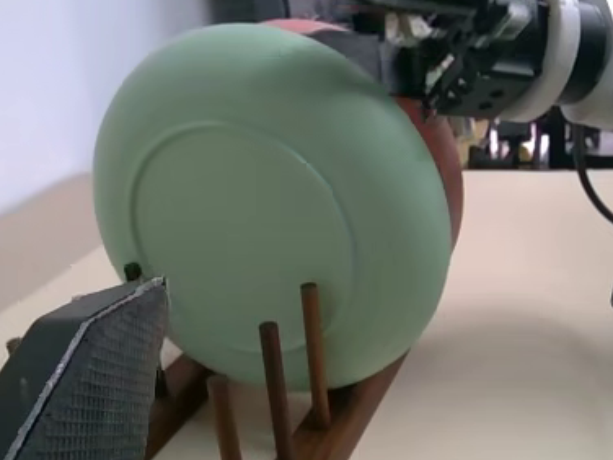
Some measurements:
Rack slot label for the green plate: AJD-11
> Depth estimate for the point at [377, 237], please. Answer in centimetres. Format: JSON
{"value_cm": 27.6}
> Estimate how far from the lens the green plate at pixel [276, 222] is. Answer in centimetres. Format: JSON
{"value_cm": 28.5}
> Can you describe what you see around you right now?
A green plate stands upright in a dark wooden rack with pegs, with a pinkish-red plate behind it. Another robotic arm or gripper reaches in from the upper right, and a dark textured gripper finger is at the lower left. The rack rests on a pale surface, with a blurry background beyond.
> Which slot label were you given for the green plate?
The green plate's slot label is AJD-11.
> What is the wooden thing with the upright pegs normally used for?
It is normally used to hold plates upright for drying or storage.
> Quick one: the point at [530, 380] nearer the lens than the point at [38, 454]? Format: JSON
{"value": false}
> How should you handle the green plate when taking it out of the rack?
Grip it firmly by the rim and lift it straight up so it clears the pegs without knocking them.
